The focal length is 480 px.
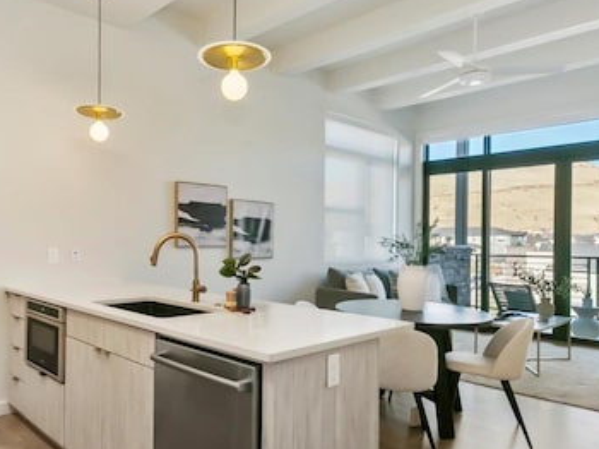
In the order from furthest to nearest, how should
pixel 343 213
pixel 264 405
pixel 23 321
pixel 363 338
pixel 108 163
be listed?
pixel 343 213, pixel 108 163, pixel 23 321, pixel 363 338, pixel 264 405

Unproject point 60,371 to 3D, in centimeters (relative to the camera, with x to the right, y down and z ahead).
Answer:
(-134, 82, 251)

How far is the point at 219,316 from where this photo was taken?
2.18 metres

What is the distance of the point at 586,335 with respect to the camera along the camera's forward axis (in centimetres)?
642

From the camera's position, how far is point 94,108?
3.07m

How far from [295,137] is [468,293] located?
3.59 m

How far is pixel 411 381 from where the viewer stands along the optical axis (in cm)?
288

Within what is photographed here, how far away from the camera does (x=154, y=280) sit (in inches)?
164

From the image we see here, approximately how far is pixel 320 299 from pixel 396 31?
2885 millimetres

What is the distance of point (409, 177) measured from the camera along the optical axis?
7872 millimetres

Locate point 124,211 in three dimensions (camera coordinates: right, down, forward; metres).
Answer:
(-1.50, -0.10, 3.95)

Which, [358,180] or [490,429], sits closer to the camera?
[490,429]

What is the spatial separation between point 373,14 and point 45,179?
326cm

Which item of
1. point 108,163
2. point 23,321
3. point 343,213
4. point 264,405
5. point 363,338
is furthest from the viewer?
point 343,213

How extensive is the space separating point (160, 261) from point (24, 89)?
5.80ft

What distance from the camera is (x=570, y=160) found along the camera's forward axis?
6647 millimetres

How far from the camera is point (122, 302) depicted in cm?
274

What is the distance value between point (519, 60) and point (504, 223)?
229cm

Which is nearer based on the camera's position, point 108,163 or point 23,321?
point 23,321

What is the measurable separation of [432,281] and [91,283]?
4.50 meters

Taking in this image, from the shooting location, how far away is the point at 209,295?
121 inches

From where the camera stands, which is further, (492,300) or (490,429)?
(492,300)

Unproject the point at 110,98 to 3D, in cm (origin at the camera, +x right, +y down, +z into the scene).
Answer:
(-158, -104, 389)
